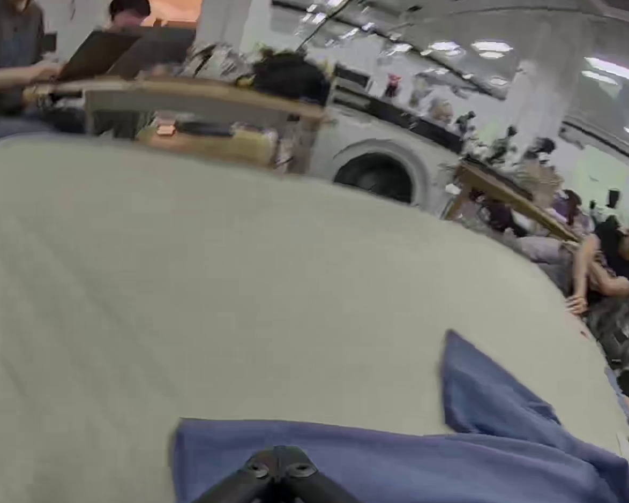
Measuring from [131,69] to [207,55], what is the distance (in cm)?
32.2

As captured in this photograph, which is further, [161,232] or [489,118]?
[489,118]

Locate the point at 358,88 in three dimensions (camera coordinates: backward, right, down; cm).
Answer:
(-100.0, 16.5, -58.0)

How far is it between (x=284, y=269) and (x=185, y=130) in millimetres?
1400

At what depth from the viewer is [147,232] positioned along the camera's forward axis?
0.388 m

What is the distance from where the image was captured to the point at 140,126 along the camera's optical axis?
124.5 cm

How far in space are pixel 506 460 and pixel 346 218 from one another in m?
0.537

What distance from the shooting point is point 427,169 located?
3.859ft

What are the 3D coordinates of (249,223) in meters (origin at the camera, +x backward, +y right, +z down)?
(-0.501, -0.107, -0.048)

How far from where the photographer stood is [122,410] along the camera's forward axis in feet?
0.587

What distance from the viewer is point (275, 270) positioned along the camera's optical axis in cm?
40.9

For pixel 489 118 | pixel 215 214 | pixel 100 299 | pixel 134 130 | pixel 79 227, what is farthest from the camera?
pixel 489 118

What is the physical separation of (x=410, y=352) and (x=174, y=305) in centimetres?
28.5

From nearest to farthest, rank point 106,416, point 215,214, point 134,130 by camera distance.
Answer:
point 106,416 → point 215,214 → point 134,130

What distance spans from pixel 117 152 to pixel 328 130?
27.35 inches

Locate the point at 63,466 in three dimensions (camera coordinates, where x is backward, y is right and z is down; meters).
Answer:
(-0.123, -0.173, 0.141)

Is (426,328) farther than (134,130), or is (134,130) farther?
(134,130)

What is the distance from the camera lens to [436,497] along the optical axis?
0.163 meters

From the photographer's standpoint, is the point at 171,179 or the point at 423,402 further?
the point at 171,179

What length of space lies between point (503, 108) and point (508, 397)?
23.539ft

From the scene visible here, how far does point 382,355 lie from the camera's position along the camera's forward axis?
33.6 cm

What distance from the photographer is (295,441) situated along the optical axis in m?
0.188

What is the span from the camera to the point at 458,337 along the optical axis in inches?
16.21
